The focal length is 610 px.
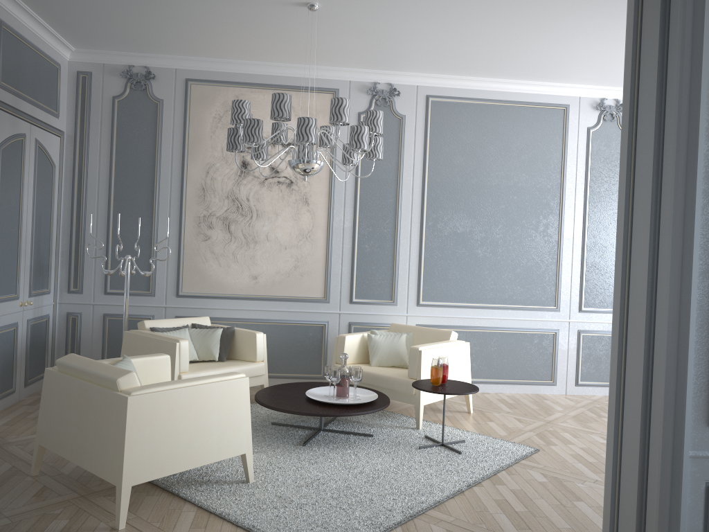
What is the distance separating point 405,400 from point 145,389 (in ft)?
6.74

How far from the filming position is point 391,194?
210 inches

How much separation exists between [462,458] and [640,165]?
224 centimetres

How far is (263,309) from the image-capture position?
5.23 m

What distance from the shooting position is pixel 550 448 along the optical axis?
3.90m

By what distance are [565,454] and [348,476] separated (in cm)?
146

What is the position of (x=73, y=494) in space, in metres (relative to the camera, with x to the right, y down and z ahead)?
(-1.32, 1.12, 2.87)

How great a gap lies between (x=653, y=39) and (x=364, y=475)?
2.44m

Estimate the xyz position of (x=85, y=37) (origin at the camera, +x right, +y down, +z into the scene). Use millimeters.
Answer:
(-2071, -1674, 4727)

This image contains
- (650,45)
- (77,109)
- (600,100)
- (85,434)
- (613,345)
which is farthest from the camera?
(600,100)

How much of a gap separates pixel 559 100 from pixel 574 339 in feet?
6.98

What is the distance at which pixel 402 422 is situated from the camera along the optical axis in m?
4.31

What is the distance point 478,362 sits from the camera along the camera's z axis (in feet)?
17.8

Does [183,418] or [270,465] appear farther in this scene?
[270,465]

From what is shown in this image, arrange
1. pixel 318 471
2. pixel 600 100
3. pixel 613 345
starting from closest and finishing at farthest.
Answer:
pixel 613 345, pixel 318 471, pixel 600 100

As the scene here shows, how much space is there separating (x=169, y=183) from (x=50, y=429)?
2.62m

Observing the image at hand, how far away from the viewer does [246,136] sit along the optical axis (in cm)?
352

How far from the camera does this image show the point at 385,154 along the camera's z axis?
5.32 metres

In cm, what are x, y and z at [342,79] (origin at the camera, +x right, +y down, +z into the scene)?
(-10, -151, 527)

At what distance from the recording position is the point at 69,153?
5.09 metres

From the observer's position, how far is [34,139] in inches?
178

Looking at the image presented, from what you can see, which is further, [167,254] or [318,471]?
[167,254]

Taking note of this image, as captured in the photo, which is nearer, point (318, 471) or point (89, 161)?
point (318, 471)
